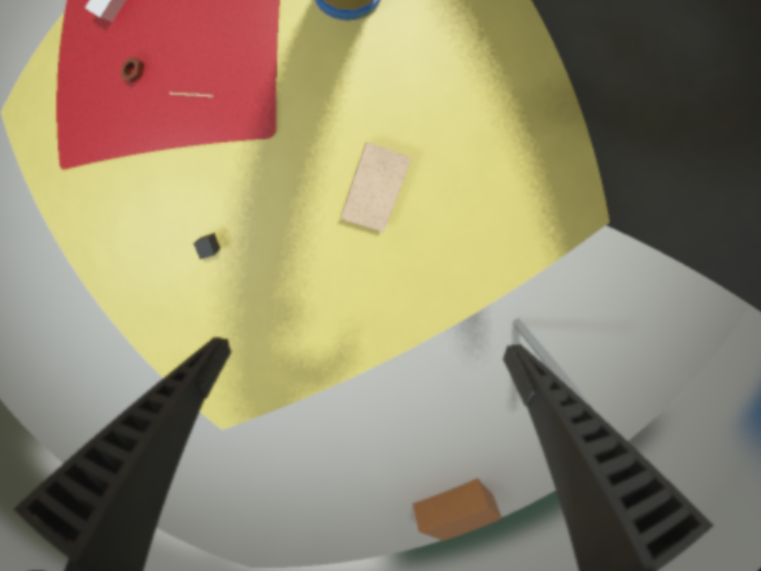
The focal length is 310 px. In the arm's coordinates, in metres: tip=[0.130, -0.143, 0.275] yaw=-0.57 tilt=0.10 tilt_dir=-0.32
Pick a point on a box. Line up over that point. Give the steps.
Box: pixel (375, 186)
Spot straight below the gripper: (347, 193)
Error right in the image ≈ 0.035 m
Error up in the image ≈ 0.013 m
Image right, in the arm's axes = (cos(yaw), sin(yaw)) = (cos(-0.57), sin(-0.57)) = (0.842, -0.540)
Image up, in the arm's axes = (-sin(yaw), cos(yaw)) = (0.540, 0.842)
Move = error right × image right + error up × image up = 0.035 × (0.842, -0.540) + 0.013 × (0.540, 0.842) = (0.036, -0.008) m
New position = tip + move = (0.130, -0.143) + (0.036, -0.008) = (0.166, -0.151) m
Length of the move = √(0.036² + (-0.008)²) = 0.037 m
Lined up before moving (within 0.02 m)? 0.037 ≥ 0.02, so no
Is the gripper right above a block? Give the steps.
Block: pixel (206, 245)
Spot straight below the gripper: (347, 193)
Error right in the image ≈ -0.194 m
Error up in the image ≈ -0.063 m
Image right, in the arm's axes = (cos(yaw), sin(yaw)) = (cos(-0.57), sin(-0.57)) = (0.842, -0.540)
Image up, in the arm's axes = (-sin(yaw), cos(yaw)) = (0.540, 0.842)
Move = error right × image right + error up × image up = -0.194 × (0.842, -0.540) + (-0.063) × (0.540, 0.842) = (-0.197, 0.052) m
New position = tip + move = (0.130, -0.143) + (-0.197, 0.052) = (-0.067, -0.091) m
Length of the move = √((-0.197)² + 0.052²) = 0.204 m
Lined up (within 0.02 m)? 0.204 ≥ 0.02, so no
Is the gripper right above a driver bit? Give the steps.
Driver bit: pixel (191, 95)
Spot straight below the gripper: (347, 193)
Error right in the image ≈ -0.212 m
Error up in the image ≈ 0.142 m
Image right, in the arm's axes = (cos(yaw), sin(yaw)) = (cos(-0.57), sin(-0.57)) = (0.842, -0.540)
Image up, in the arm's axes = (-sin(yaw), cos(yaw)) = (0.540, 0.842)
Move = error right × image right + error up × image up = -0.212 × (0.842, -0.540) + 0.142 × (0.540, 0.842) = (-0.102, 0.234) m
New position = tip + move = (0.130, -0.143) + (-0.102, 0.234) = (0.028, 0.091) m
Length of the move = √((-0.102)² + 0.234²) = 0.255 m
Lined up (within 0.02 m)? 0.255 ≥ 0.02, so no
